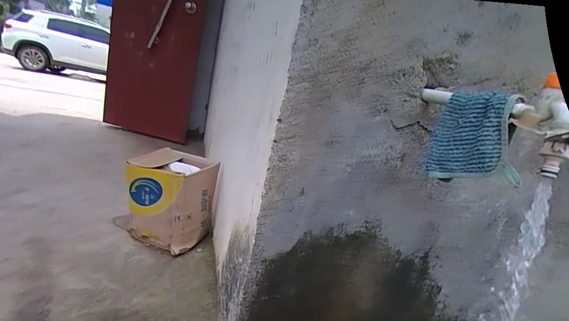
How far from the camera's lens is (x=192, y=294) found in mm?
901

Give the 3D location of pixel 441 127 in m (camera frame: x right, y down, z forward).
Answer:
(0.261, -0.055, 0.505)

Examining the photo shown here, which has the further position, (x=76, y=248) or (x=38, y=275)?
(x=76, y=248)

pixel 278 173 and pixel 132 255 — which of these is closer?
pixel 278 173

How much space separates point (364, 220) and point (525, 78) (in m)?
0.45

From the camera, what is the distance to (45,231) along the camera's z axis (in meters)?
1.04

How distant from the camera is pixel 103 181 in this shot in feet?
4.77

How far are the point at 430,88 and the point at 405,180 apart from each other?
0.19 m

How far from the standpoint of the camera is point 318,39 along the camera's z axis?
1.681 ft

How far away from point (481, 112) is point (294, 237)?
393mm

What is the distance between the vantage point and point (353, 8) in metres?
0.52

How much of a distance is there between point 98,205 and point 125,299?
0.51 meters

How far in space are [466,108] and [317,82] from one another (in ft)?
0.79

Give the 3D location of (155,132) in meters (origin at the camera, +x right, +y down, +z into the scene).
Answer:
(-1.016, -0.223, 2.391)

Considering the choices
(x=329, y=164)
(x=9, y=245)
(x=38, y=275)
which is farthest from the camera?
(x=9, y=245)

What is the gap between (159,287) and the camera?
2.993ft

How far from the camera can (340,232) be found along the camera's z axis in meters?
0.64

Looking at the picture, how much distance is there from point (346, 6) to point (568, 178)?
2.206 ft

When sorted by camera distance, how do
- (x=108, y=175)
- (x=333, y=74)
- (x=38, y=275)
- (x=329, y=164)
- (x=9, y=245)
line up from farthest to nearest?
(x=108, y=175), (x=9, y=245), (x=38, y=275), (x=329, y=164), (x=333, y=74)

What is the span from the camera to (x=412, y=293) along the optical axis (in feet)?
2.44

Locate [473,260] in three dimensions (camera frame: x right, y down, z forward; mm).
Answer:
(465, 245, 748)

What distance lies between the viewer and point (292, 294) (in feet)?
2.17
